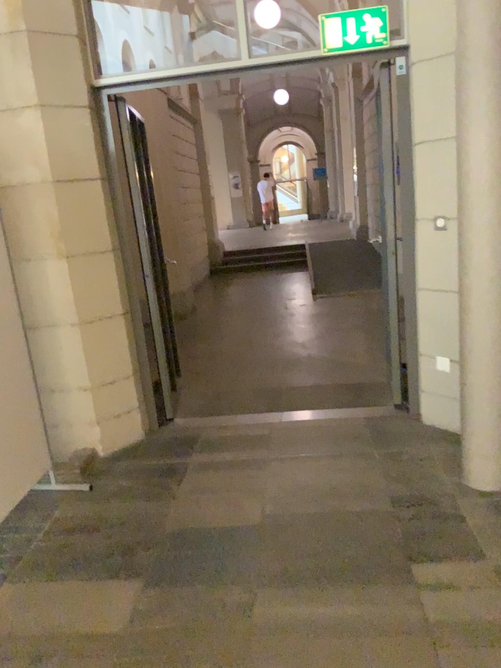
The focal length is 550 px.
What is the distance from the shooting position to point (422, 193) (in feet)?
10.0

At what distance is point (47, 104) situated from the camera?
2.98 metres

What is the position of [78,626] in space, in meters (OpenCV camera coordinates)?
(-0.63, 1.07, 2.01)

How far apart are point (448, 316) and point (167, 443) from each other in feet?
6.12

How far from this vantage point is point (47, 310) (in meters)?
3.26

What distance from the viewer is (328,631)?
1.88m

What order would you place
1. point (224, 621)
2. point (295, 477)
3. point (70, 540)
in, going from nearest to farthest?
1. point (224, 621)
2. point (70, 540)
3. point (295, 477)

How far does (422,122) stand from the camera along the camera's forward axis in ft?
9.80

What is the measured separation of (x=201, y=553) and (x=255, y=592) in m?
0.35

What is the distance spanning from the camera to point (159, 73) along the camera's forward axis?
3.20 meters

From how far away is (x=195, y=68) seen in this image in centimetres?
318

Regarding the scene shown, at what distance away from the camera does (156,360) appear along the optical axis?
3738mm

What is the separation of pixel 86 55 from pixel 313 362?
2841 mm

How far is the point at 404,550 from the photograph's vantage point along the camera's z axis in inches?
88.6

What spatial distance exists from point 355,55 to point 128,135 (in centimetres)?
149

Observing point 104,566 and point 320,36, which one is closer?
point 104,566

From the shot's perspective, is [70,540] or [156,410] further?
[156,410]

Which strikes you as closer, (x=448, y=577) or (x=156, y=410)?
(x=448, y=577)

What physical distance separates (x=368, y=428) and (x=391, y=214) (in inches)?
52.6

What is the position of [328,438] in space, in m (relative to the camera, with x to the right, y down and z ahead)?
(0.47, 0.64, 3.35)

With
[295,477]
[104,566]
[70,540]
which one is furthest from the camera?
[295,477]

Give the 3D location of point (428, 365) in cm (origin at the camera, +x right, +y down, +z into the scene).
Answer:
(103, 20, 325)

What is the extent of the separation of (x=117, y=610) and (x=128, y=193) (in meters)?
2.39
